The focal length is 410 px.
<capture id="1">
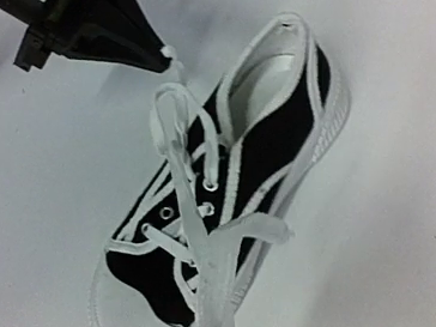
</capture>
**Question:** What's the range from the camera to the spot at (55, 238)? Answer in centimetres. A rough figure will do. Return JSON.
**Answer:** {"estimate_cm": 32}

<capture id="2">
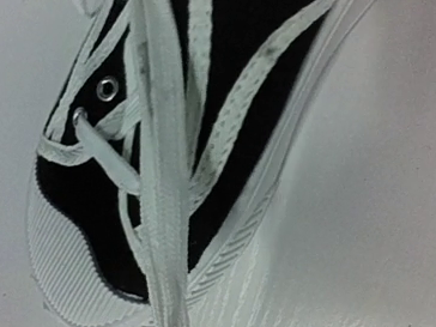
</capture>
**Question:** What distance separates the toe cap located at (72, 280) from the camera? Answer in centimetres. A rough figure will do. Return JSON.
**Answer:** {"estimate_cm": 19}

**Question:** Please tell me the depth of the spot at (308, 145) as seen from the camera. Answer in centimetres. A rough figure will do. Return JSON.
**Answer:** {"estimate_cm": 14}

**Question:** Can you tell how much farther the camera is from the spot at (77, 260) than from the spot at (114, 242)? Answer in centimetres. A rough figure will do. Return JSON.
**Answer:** {"estimate_cm": 7}

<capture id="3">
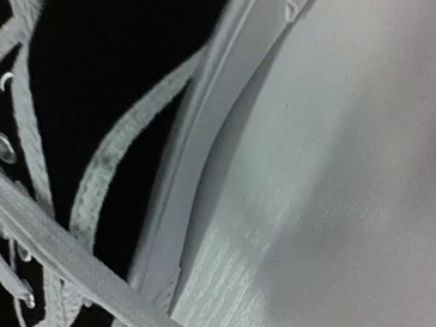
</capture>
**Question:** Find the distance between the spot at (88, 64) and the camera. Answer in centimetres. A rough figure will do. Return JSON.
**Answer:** {"estimate_cm": 7}

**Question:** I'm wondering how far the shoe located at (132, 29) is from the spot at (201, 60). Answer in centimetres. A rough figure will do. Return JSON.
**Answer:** {"estimate_cm": 2}

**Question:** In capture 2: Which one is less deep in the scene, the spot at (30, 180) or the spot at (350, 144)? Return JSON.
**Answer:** {"estimate": "spot at (350, 144)"}

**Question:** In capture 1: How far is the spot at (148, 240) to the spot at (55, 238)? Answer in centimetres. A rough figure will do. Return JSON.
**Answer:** {"estimate_cm": 12}

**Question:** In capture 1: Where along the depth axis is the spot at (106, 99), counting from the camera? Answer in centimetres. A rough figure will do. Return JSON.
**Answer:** {"estimate_cm": 37}

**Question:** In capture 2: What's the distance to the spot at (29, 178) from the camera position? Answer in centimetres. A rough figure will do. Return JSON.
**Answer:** {"estimate_cm": 21}

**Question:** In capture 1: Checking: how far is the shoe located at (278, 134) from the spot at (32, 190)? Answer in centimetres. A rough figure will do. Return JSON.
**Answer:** {"estimate_cm": 24}

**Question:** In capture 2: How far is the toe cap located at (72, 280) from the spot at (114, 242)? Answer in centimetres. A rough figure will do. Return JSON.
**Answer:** {"estimate_cm": 9}

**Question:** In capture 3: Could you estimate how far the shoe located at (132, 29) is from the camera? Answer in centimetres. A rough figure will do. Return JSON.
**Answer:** {"estimate_cm": 7}

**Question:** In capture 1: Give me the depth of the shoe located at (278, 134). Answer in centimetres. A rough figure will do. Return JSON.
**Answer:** {"estimate_cm": 23}

